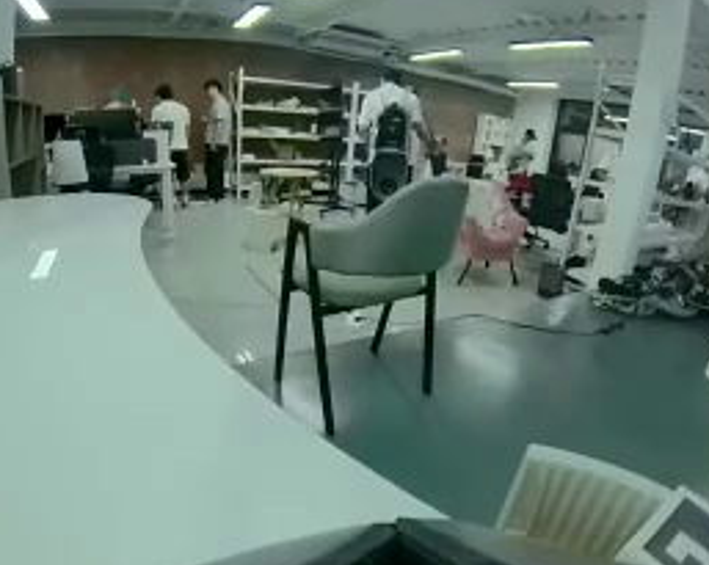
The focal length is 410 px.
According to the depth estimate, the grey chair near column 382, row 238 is 3.4ft from the camera.
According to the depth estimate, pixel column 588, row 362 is 6.0ft from the camera.
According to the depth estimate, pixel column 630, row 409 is 4.8ft from the camera.
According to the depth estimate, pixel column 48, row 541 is 0.3ft from the camera.
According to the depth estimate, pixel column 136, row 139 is 11.8ft from the camera.
